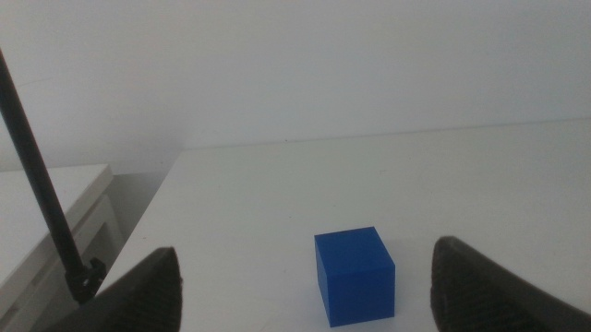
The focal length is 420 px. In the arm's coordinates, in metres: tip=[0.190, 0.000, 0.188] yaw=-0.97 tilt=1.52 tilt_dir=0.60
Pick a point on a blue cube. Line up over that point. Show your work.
Blue cube: at (355, 275)
Spot straight below the gripper: below the picture
Offset right in the picture: about 0.028 m
Offset up in the picture: about 0.136 m
Picture right, in the arm's axes = (cos(yaw), sin(yaw)) = (cos(-0.97), sin(-0.97)) = (0.565, -0.825)
Picture up, in the arm's axes = (-sin(yaw), cos(yaw)) = (0.825, 0.565)
Move = offset right * picture right + offset up * picture up = 0.028 * (0.565, -0.825) + 0.136 * (0.825, 0.565) = (0.128, 0.054) m
New position = tip + move = (0.190, 0.000) + (0.128, 0.054) = (0.318, 0.054) m
Length of the move = sqrt(0.128^2 + 0.054^2) = 0.139 m
Already lined up (within 0.02 m)? 0.139 >= 0.02, so no
